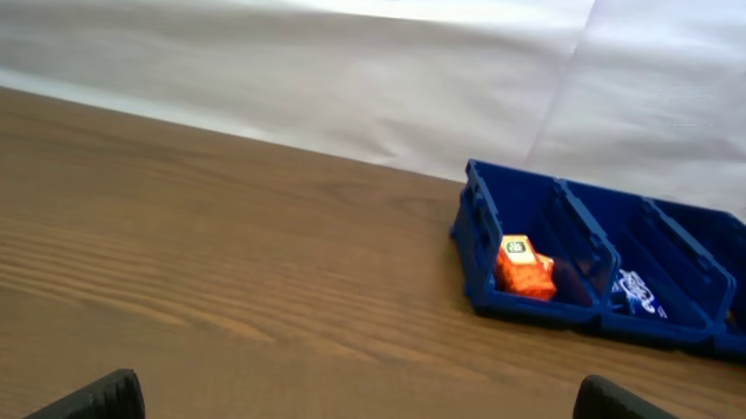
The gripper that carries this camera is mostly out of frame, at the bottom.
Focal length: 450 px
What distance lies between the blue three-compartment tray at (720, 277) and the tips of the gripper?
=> approximately 40.6 cm
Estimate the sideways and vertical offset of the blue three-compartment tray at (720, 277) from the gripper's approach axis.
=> right by 28.9 cm and down by 11.9 cm
